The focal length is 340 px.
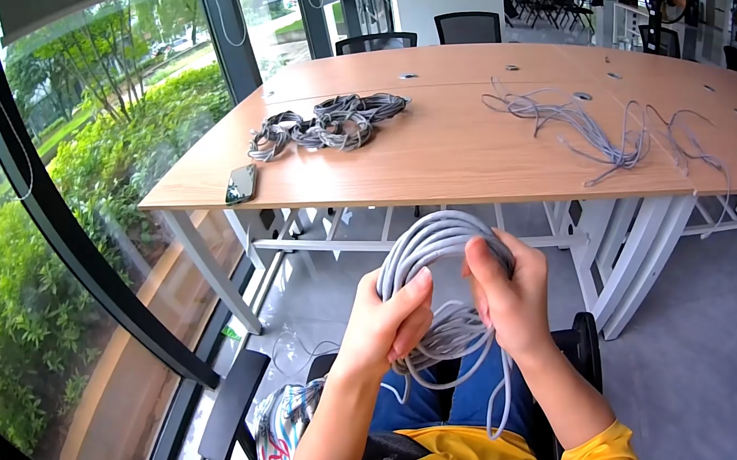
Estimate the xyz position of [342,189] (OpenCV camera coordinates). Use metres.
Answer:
(-0.053, -0.080, 0.667)

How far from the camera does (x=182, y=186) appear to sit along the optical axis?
31.53 inches

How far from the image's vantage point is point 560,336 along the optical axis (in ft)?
1.694

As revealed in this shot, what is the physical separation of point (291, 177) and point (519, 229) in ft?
5.484

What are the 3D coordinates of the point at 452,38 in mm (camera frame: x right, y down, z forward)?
(586, -1318, 2015)

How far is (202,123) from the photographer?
1751 mm

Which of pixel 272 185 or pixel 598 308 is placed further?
pixel 598 308

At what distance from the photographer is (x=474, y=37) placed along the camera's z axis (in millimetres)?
2004

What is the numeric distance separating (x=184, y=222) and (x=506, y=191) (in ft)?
2.899

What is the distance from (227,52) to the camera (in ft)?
4.336

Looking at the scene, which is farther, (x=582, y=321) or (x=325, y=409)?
(x=582, y=321)

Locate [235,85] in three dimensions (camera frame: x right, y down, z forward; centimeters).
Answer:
(-64.7, -68.1, 142.7)

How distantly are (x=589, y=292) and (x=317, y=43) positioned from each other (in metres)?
2.452

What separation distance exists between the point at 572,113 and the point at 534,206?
4.283ft

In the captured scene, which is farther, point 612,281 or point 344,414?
point 612,281

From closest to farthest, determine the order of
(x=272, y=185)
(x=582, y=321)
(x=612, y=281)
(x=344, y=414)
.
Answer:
(x=344, y=414)
(x=582, y=321)
(x=272, y=185)
(x=612, y=281)

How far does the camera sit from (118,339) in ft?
3.400

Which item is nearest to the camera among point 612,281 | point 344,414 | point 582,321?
point 344,414

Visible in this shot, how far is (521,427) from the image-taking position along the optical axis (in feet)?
1.480

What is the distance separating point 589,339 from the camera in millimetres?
471

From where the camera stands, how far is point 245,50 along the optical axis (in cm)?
132.0

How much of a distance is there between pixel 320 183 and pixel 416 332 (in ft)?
1.653

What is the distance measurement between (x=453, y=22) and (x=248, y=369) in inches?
92.76
